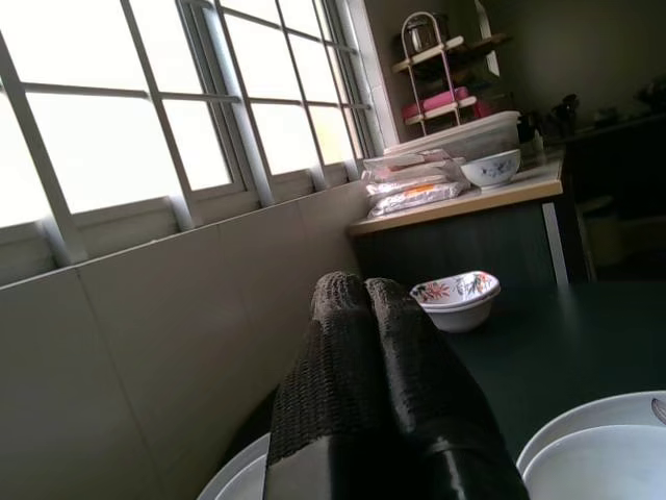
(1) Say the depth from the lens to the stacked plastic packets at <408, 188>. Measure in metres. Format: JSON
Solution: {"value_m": 0.907}
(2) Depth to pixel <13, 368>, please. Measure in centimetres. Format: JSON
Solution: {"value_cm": 34.7}
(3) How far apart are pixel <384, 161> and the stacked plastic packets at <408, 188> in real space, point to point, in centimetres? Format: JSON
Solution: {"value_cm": 8.6}
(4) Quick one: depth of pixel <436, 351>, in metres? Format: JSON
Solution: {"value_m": 0.068}
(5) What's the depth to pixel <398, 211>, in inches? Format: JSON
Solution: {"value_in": 34.3}
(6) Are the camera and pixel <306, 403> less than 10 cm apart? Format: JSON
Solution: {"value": true}
